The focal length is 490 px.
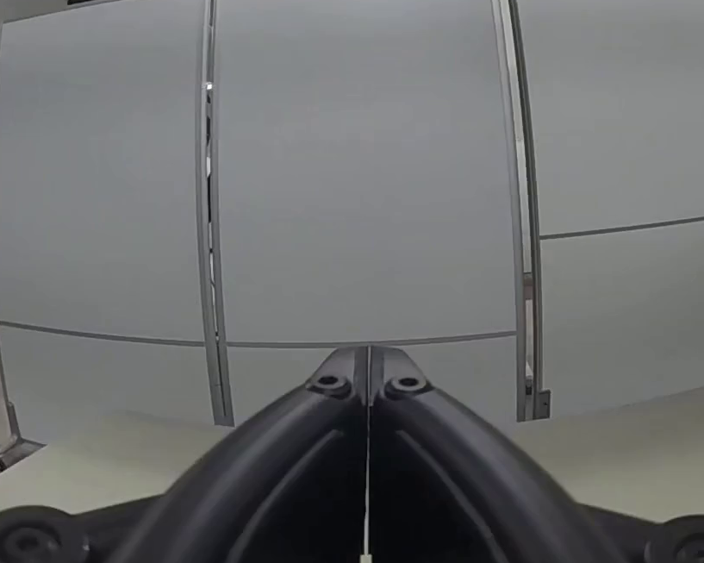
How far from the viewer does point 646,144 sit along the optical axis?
1420mm

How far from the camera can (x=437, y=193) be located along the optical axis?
149.4cm

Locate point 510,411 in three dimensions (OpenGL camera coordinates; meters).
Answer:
(0.518, -0.459, -1.590)

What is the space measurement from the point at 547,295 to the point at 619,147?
0.547 m

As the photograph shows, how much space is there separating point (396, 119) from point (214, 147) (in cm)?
60.2

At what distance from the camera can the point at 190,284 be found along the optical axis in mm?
1577

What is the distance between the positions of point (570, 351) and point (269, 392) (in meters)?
0.991

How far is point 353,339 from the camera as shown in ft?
5.165

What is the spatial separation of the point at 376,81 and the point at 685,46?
3.847 ft

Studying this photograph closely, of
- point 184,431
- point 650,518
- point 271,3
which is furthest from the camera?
point 271,3

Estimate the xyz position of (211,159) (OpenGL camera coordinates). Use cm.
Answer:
(-46.2, 38.0, -152.1)

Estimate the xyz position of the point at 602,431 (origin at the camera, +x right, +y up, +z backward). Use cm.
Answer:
(56.8, -38.4, -104.2)

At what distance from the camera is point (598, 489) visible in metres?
0.822

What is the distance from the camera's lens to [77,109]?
1.516 meters

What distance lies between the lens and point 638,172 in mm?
1435

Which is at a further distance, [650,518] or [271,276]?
[271,276]

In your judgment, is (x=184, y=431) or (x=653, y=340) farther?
(x=653, y=340)

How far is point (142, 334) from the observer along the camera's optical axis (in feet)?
5.296

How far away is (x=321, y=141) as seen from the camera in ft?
4.886

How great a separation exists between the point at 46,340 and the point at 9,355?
9.38 inches

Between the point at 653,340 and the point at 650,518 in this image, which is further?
the point at 653,340

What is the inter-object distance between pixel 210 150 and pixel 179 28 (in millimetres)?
453

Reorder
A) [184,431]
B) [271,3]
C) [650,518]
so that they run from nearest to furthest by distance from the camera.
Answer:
[650,518]
[184,431]
[271,3]
